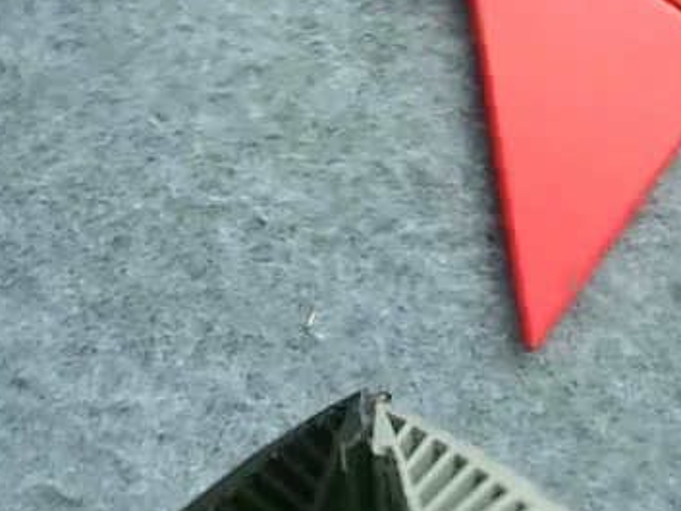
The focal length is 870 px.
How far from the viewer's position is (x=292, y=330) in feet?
0.55

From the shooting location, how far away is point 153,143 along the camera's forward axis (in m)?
0.18

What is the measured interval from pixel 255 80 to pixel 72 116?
0.121 ft

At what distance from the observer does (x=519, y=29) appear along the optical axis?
161 millimetres

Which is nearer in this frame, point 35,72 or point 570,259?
point 570,259

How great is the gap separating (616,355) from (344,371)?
5.1 centimetres

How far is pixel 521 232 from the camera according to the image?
155 millimetres

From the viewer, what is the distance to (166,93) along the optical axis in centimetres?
17.8

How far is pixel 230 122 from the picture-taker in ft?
0.57

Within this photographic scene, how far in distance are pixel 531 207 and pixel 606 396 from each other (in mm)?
38

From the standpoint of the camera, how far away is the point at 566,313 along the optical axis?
0.528 ft

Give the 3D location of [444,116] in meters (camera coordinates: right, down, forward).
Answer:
(0.020, -0.027, 0.170)

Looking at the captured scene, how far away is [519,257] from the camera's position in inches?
6.09

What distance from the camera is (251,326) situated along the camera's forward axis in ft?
0.55

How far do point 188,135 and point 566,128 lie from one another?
0.07m

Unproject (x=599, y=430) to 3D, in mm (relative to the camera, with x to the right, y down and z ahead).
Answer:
(48, 32, 157)

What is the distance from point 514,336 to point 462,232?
0.02 m

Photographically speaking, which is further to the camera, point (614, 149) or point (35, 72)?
point (35, 72)

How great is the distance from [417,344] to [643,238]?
0.156ft

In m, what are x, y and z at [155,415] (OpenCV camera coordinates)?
(-0.035, 0.030, 0.168)
